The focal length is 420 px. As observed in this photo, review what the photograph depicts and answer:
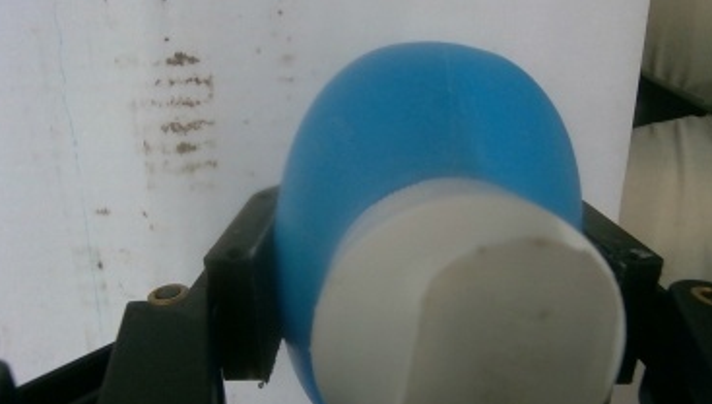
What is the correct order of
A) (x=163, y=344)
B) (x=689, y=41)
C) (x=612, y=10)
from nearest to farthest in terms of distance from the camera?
(x=163, y=344), (x=612, y=10), (x=689, y=41)

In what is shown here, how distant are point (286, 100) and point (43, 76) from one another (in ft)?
0.415

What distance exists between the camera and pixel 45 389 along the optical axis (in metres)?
0.066

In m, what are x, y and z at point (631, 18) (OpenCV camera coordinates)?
(0.141, -0.094, 0.208)

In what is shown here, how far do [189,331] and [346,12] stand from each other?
186 mm

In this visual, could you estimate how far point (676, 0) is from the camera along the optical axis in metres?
0.327

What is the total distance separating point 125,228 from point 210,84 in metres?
0.094

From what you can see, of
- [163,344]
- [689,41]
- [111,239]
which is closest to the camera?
[163,344]

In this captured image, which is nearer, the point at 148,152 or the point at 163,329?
the point at 163,329

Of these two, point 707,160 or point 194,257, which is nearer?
point 194,257

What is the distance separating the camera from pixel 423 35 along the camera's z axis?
0.213 meters

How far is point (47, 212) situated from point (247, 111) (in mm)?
127

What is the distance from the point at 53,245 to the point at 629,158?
443mm

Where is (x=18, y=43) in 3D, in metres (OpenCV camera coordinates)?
(-0.172, -0.081, 0.220)

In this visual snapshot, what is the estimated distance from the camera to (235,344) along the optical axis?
8.0cm

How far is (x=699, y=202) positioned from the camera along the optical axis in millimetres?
352

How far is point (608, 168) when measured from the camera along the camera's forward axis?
224mm

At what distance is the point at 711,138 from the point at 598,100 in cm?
24.8

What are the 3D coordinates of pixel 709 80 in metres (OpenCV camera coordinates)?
(0.318, -0.109, 0.365)

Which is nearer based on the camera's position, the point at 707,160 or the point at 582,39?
the point at 582,39

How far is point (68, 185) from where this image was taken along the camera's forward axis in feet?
0.770

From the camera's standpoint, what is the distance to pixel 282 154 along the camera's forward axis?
0.228 m

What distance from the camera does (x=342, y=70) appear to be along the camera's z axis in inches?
8.46
